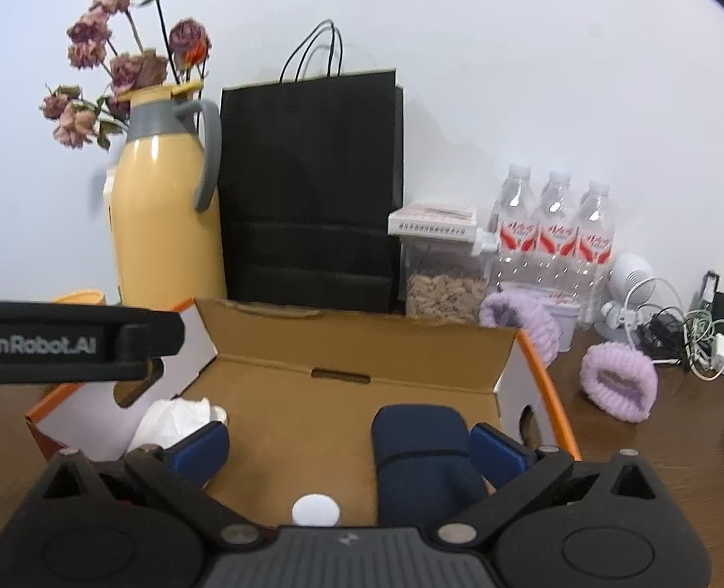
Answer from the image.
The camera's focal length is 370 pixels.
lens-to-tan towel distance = not in the image
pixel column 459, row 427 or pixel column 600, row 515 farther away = pixel column 459, row 427
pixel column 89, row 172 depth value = 63.7 centimeters
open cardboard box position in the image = column 349, row 337
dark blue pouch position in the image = column 422, row 466
